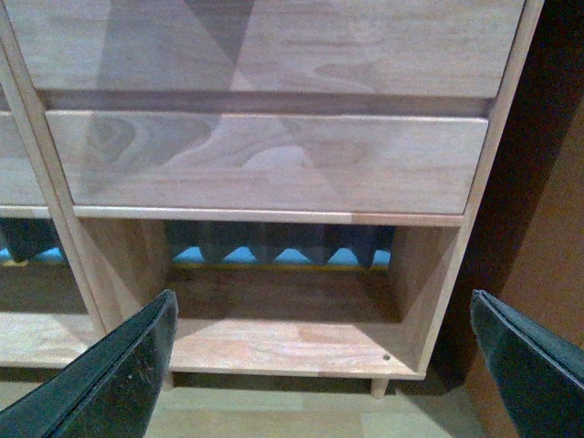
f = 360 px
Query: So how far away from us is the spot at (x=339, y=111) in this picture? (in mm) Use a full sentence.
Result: The depth of the spot at (x=339, y=111) is 436 mm.
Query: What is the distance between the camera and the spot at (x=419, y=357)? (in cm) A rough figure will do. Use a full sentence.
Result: In camera coordinates, the spot at (x=419, y=357) has a depth of 70 cm.
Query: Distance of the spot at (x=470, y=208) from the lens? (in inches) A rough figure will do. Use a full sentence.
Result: From the lens, the spot at (x=470, y=208) is about 20 in away.
